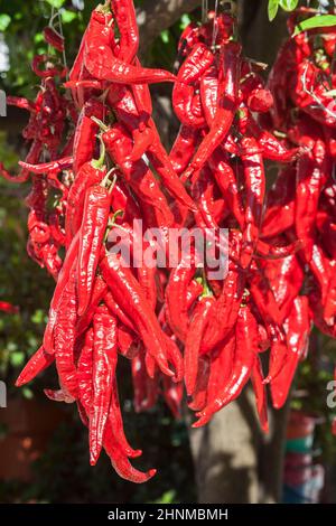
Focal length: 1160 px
- How big is the long red pepper pod at [102, 377] along its longest side?
- It comes to about 0.140 meters.
- Find the distance between the long red pepper pod at [102, 377] and the camera.
- It's 1.030 meters away.
